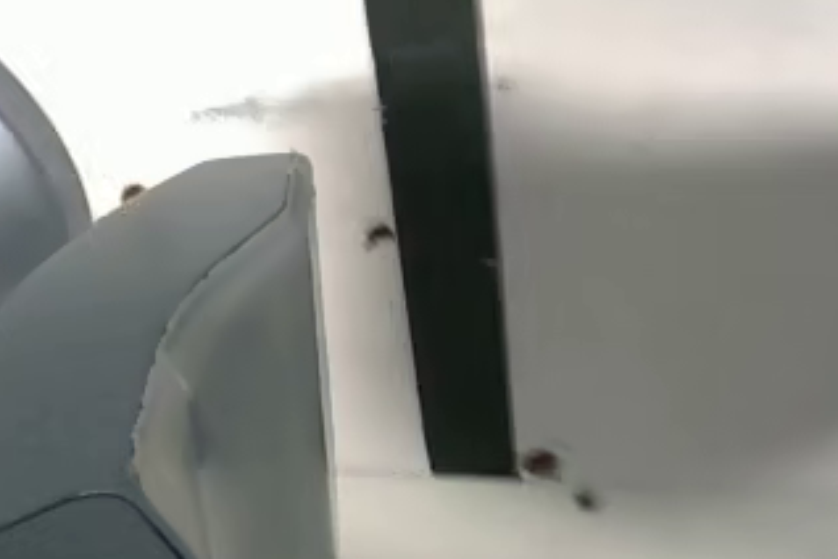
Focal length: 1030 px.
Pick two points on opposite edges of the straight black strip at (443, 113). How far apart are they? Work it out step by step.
True size ≈ 1.9 cm
Endpoints: (384, 119), (486, 110)
Size in pixels = √((486 − 384)² + (119 − 110)²) = 102 px
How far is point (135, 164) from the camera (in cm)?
20.9
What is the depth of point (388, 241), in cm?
20.4
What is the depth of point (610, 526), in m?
0.231
